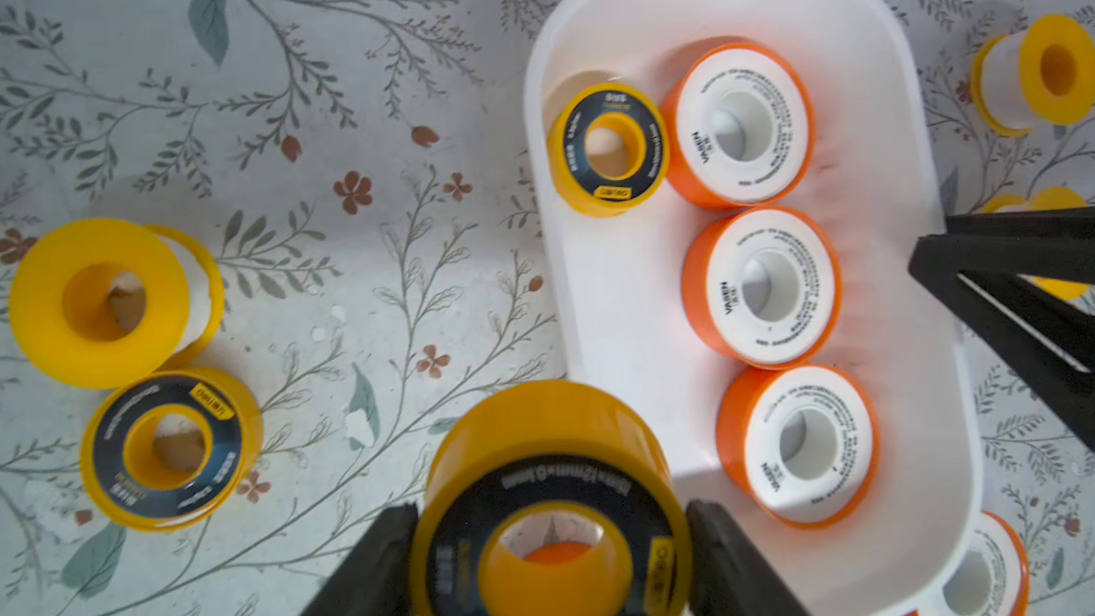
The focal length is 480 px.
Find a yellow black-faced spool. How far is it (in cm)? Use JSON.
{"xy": [561, 614], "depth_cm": 8.8}
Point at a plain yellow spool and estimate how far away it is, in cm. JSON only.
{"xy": [73, 339], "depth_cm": 17.0}
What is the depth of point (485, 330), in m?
0.22
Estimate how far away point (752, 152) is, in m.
0.23
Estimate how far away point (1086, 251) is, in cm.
15.0
